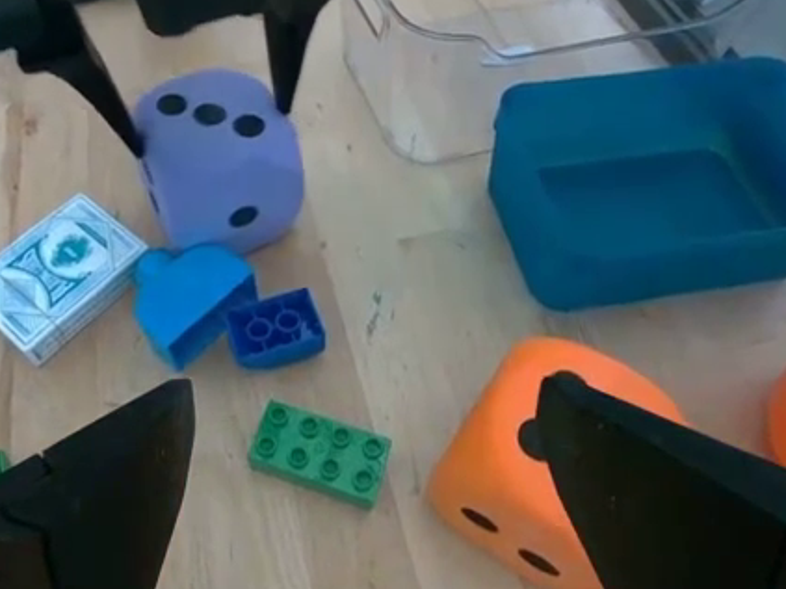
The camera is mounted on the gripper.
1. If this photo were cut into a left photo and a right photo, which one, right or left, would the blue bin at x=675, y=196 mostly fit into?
right
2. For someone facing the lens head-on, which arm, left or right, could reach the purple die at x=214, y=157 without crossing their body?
right
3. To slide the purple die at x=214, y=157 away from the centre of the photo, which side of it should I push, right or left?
right
